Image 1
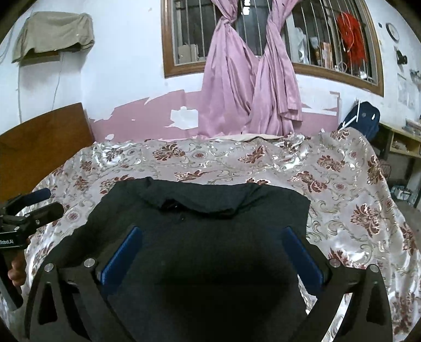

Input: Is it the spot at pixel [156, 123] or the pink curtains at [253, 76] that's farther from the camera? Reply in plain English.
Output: For the spot at pixel [156, 123] versus the pink curtains at [253, 76], the deeper object is the spot at pixel [156, 123].
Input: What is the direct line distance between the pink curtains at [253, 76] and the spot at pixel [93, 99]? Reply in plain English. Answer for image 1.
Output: Between the pink curtains at [253, 76] and the spot at pixel [93, 99], the distance is 1.348 m.
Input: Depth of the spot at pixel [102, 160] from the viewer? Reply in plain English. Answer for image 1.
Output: The spot at pixel [102, 160] has a depth from the camera of 0.969 m.
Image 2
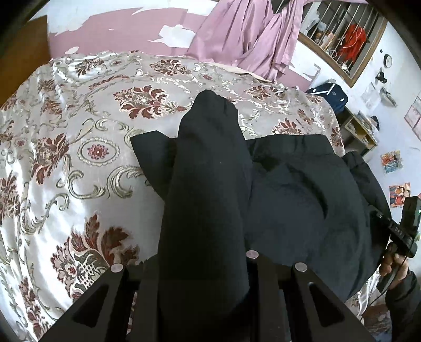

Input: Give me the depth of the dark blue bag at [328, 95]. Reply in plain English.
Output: Seen from the camera, the dark blue bag at [328, 95] lies at a depth of 0.902 m.
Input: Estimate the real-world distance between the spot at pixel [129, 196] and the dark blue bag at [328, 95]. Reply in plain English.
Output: Going straight from the spot at pixel [129, 196] to the dark blue bag at [328, 95] covers 1.492 m.
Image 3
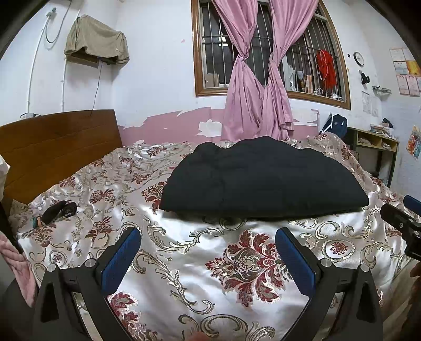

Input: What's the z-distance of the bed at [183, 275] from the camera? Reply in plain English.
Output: The bed at [183, 275] appears at a camera distance of 0.260 m.
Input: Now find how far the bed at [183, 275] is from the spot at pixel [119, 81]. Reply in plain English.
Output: The distance from the spot at pixel [119, 81] to the bed at [183, 275] is 1.836 m.
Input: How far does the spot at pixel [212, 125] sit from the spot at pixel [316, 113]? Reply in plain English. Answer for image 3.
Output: The Euclidean distance from the spot at pixel [316, 113] to the spot at pixel [212, 125] measures 1.103 m.
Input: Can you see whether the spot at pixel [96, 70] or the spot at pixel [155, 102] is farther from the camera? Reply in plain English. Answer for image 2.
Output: When the spot at pixel [96, 70] and the spot at pixel [155, 102] are compared by camera distance, the farther is the spot at pixel [96, 70].
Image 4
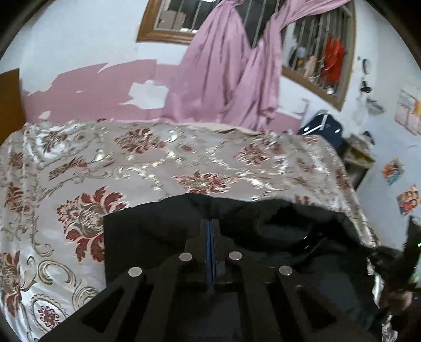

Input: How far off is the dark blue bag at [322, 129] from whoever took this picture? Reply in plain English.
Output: The dark blue bag at [322, 129] appears at a camera distance of 0.958 m.
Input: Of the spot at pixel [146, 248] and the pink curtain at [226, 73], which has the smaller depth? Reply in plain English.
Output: Of the spot at pixel [146, 248] and the pink curtain at [226, 73], the shallower in depth is the spot at pixel [146, 248].
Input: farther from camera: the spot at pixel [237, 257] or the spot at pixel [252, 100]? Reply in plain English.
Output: Given the spot at pixel [237, 257] and the spot at pixel [252, 100], the farther one from the lens is the spot at pixel [252, 100].
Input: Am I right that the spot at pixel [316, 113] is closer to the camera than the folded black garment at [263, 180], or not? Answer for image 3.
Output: no
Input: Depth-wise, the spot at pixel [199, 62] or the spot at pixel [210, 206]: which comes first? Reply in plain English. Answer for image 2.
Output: Looking at the spot at pixel [199, 62] and the spot at pixel [210, 206], what sits nearer the lens is the spot at pixel [210, 206].
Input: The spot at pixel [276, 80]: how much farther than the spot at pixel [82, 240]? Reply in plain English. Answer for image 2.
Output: Along the optical axis, the spot at pixel [276, 80] is offset behind the spot at pixel [82, 240] by 0.818 m.
